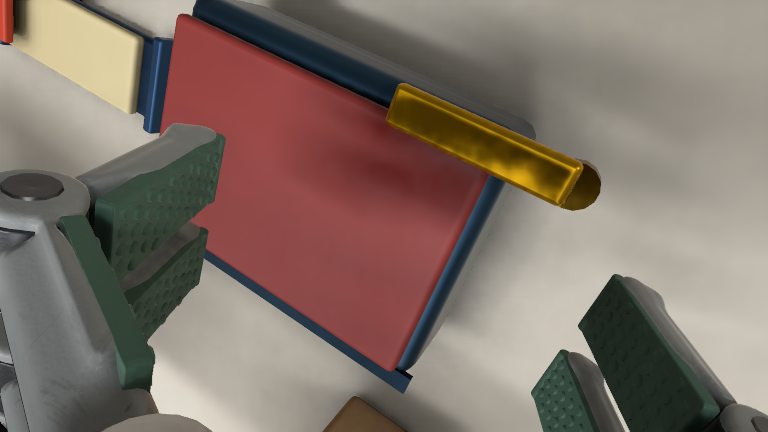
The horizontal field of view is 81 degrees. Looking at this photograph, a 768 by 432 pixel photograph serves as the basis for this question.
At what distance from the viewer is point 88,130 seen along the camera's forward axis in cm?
33.4

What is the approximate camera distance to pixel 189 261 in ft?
0.42

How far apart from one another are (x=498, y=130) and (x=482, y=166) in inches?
0.45

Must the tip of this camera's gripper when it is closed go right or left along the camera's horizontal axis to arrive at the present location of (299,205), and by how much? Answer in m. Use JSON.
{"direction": "left", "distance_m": 0.039}

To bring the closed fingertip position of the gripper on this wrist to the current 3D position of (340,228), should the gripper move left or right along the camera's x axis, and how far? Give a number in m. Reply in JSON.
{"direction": "left", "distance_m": 0.021}

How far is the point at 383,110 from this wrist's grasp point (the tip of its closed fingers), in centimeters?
6.3

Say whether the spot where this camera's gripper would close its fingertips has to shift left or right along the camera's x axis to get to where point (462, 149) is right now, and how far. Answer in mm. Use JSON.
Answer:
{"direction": "right", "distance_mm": 20}

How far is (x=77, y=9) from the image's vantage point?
0.29 metres

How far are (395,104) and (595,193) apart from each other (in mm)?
64

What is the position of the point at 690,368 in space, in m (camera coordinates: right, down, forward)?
(0.065, 0.032, 0.096)

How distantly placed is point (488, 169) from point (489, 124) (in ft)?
0.04

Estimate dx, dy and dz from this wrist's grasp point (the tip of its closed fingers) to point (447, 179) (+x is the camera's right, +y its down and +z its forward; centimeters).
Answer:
(1.9, -3.1, 2.3)

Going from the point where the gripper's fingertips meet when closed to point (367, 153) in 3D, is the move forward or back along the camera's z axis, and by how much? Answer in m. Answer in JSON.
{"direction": "forward", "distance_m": 0.034}

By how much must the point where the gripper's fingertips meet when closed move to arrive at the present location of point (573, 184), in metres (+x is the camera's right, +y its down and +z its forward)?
(0.049, -0.027, -0.010)

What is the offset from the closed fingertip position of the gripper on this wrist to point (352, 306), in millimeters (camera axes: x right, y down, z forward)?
(-17, 20, 55)

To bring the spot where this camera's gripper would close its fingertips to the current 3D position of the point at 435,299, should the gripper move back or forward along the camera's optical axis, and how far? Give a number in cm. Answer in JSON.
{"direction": "forward", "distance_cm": 5.0}

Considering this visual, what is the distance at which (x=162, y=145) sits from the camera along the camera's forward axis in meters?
0.10

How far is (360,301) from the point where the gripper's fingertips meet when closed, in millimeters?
57

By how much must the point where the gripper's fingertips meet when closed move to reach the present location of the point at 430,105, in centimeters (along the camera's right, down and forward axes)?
(1.1, -5.1, 0.1)

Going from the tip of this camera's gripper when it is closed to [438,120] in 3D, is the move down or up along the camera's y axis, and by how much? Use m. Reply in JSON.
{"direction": "up", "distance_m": 0.047}
